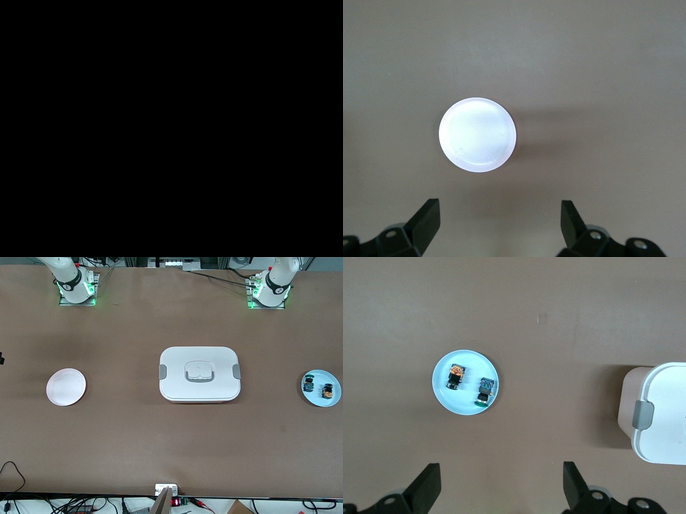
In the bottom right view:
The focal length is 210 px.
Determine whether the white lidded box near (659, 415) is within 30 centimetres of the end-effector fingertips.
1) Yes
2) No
2
